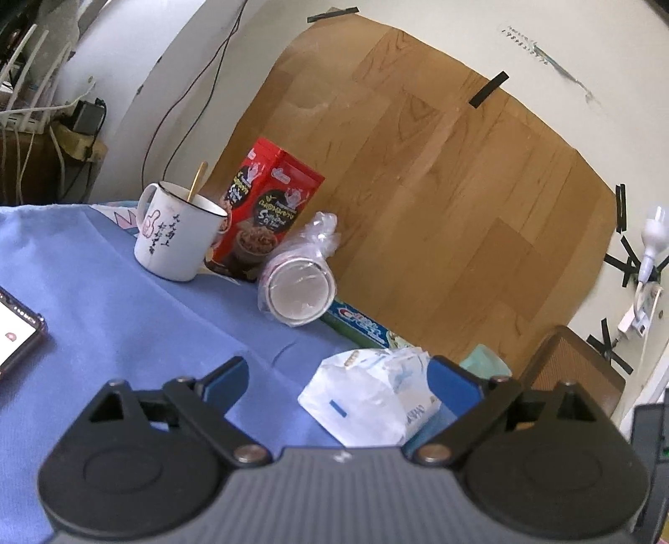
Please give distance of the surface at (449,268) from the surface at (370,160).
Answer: Roughly 0.229 m.
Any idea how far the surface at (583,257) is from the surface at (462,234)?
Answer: Roughly 0.271 m.
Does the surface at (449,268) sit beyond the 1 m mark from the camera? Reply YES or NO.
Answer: NO.
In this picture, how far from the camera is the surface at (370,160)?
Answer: Roughly 0.499 m.
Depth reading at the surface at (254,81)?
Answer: Roughly 0.483 m.
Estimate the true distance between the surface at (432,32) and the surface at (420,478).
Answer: Roughly 0.685 m.
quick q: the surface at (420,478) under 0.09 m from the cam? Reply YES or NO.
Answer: YES.
